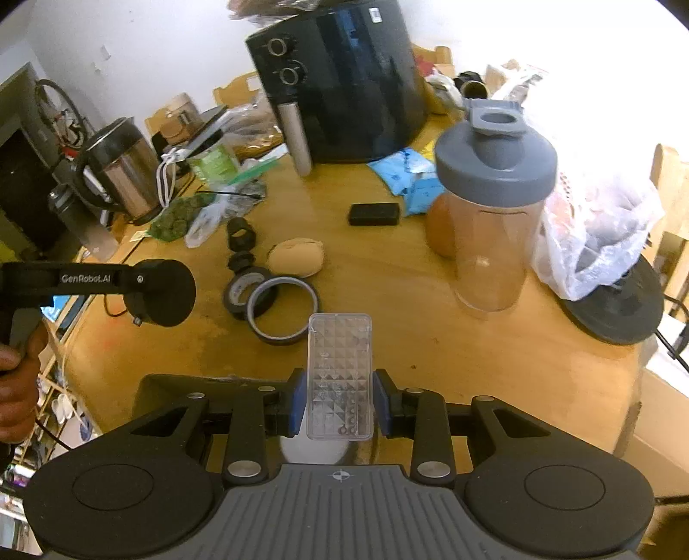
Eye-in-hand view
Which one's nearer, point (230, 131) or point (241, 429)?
Of point (230, 131) and point (241, 429), nearest the camera position is point (241, 429).
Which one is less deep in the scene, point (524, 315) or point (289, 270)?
From the camera's viewpoint, the closer of point (524, 315) and point (289, 270) is point (524, 315).
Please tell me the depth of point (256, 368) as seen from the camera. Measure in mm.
Relative to the camera, point (256, 368) sits at a depth of 345 mm.
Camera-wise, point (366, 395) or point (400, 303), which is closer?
Between point (366, 395) and point (400, 303), the one more in the foreground is point (366, 395).
